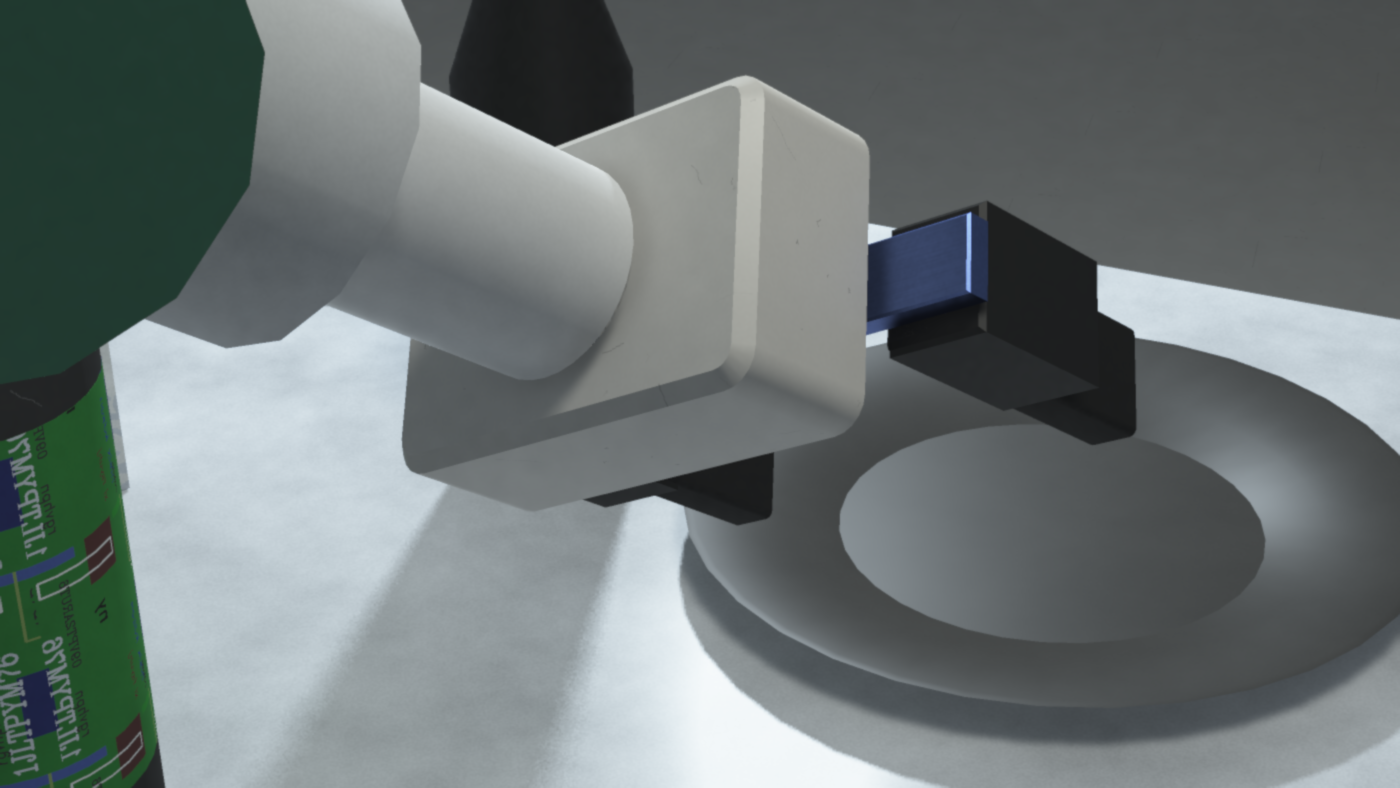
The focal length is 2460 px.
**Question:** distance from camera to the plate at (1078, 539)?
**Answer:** I'd estimate 31.3 inches.

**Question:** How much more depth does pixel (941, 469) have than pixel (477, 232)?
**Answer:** It's 16.8 inches deeper.

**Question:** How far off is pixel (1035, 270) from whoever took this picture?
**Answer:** Maybe 17.6 inches.

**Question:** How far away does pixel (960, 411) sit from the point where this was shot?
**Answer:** Somewhere near 34.1 inches.

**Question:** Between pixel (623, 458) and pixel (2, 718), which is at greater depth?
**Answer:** That's pixel (2, 718).

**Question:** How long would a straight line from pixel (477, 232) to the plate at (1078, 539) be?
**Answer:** Approximately 16.7 inches.

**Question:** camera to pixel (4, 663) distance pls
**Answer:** About 23.1 inches.

